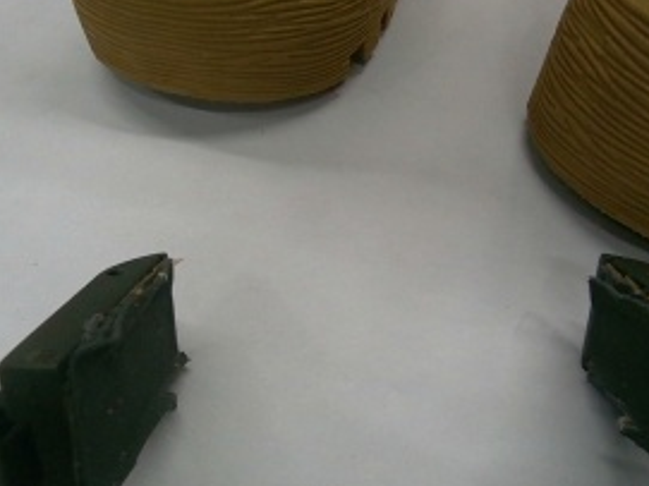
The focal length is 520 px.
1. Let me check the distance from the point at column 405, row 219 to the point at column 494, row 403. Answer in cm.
The distance is about 4.6 cm.
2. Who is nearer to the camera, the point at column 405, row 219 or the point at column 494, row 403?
The point at column 494, row 403, I think.
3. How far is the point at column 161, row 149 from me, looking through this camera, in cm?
Maybe 13.6 cm.
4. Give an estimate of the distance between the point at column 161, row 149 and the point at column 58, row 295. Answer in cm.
About 4.5 cm apart.
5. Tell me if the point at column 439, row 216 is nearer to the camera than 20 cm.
Yes
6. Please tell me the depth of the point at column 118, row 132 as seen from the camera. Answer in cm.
Its depth is about 14.0 cm.
